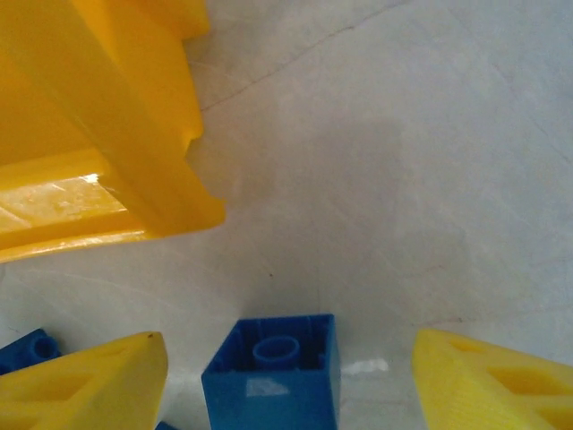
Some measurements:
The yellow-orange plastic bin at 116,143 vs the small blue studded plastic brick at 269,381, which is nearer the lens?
yellow-orange plastic bin
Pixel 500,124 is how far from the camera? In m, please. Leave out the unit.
0.092
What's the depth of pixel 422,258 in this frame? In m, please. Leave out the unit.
0.101
